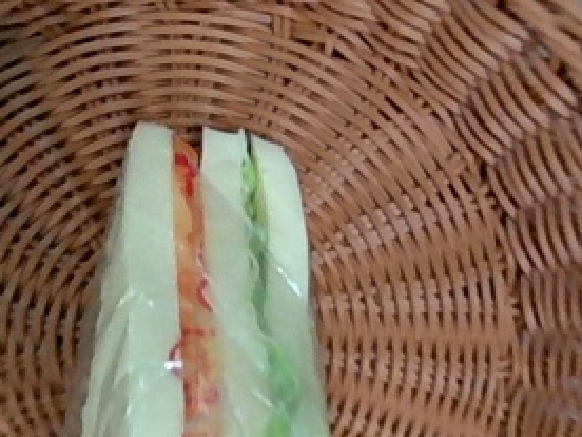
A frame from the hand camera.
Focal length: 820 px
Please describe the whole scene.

A sandwich in clear plastic wrap rests against brown wicker weaving that fills the background. Its pale bread has an orange and red filling on one side and a green filling on the other. The lower part of the sandwich runs out of the bottom of the frame.

Please tell me the depth of pixel <3, 343> as seen from the camera.

26.7 cm.

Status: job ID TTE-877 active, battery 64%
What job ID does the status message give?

TTE-877

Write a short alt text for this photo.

A wrapped sandwich on white bread lies in a brown woven basket.

Which of pixel <327, 81> and the sandwich @ <209, 423> is at the front, depth-wise?

The sandwich @ <209, 423>.

Pixel <462, 226> — depth?

27.2 cm.

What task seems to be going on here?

A packaged food item seems to be getting picked up from or placed into a woven container.

